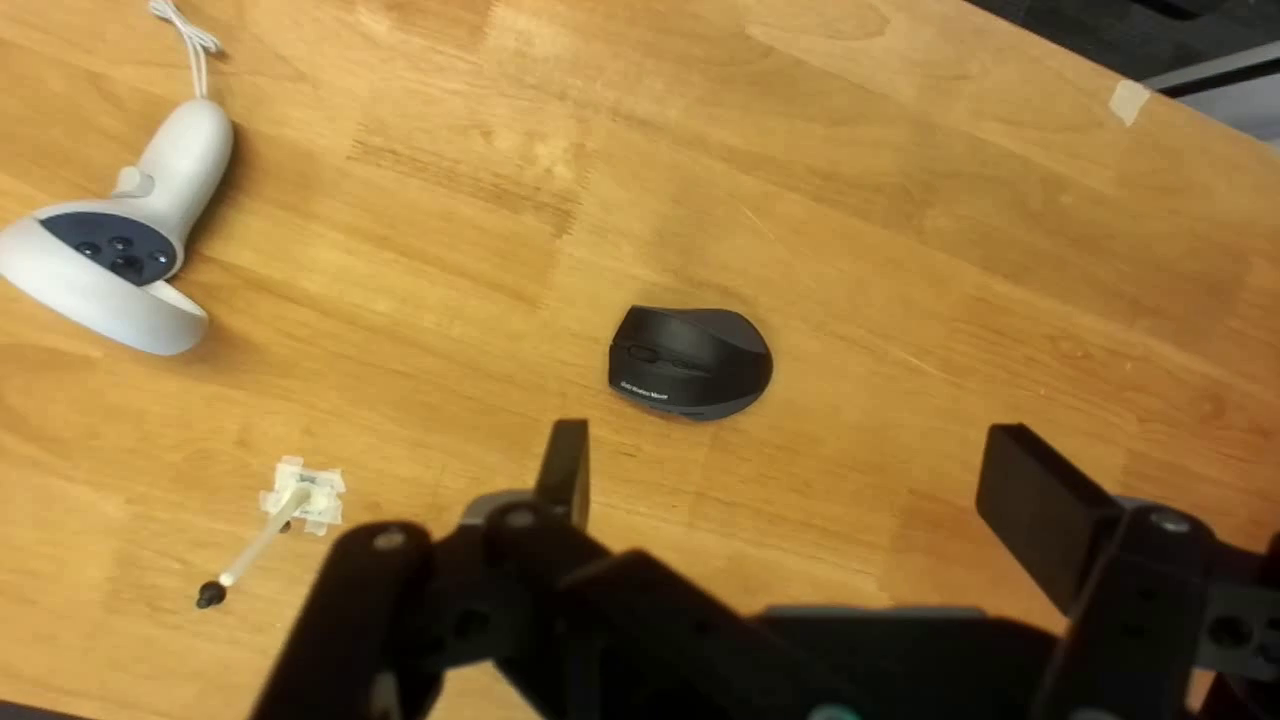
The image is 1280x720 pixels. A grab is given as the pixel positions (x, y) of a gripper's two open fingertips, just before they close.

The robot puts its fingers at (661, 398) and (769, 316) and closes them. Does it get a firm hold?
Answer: No

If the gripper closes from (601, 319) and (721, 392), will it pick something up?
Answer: No

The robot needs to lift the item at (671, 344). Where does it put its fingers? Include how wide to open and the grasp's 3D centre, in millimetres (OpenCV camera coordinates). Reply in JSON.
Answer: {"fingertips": [[671, 422], [711, 288]], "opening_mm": 88, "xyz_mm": [30, -4, 462]}

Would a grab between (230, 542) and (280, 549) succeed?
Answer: Yes

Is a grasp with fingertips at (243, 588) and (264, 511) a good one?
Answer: Yes

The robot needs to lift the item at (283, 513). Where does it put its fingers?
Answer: [[226, 538], [284, 550]]

